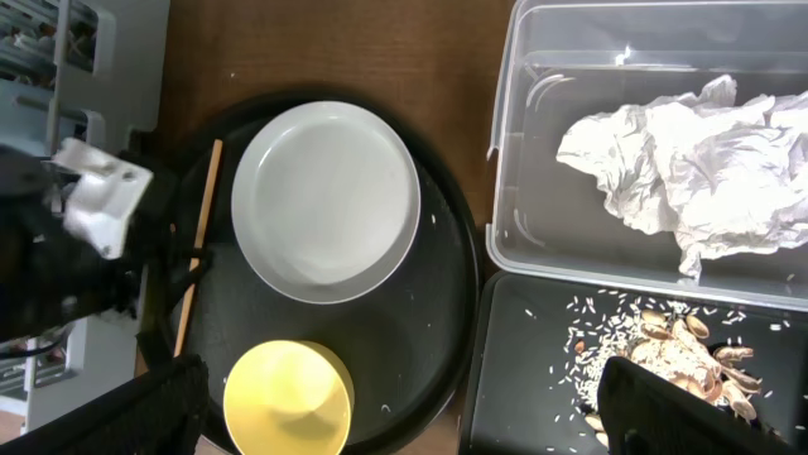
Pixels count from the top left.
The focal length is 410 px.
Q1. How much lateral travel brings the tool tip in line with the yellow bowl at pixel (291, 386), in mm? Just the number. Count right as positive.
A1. -107

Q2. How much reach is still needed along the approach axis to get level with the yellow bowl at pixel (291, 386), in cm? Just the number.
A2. 22.2

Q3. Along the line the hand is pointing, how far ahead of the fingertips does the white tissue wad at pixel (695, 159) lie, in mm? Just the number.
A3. 221

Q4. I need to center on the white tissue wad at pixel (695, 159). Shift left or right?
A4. right

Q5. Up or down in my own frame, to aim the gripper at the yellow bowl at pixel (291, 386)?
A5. down

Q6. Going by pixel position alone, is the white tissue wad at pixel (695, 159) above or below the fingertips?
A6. above

